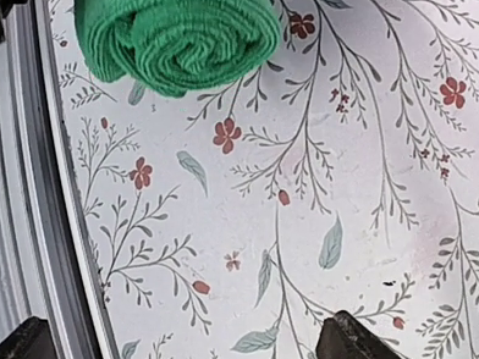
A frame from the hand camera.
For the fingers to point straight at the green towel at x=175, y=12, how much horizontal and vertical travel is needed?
left by 0.3 centimetres, up by 6.3 centimetres
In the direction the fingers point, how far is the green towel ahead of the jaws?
7.6 centimetres
